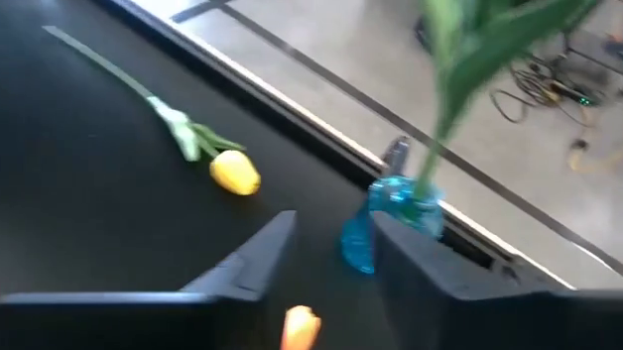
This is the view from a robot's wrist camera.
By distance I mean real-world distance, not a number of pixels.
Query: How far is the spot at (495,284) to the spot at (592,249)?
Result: 76.7 in.
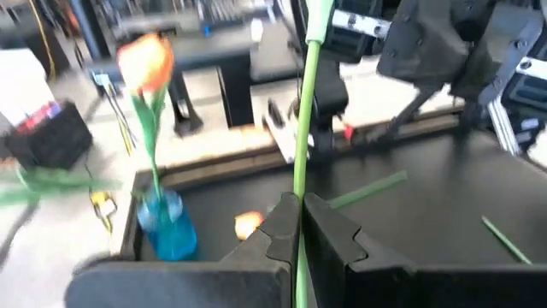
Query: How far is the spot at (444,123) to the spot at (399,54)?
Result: 20.2 in.
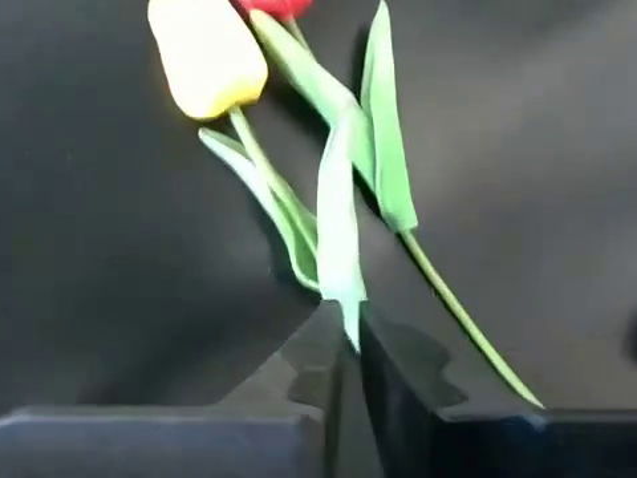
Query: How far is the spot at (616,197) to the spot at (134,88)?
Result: 10.1 in.
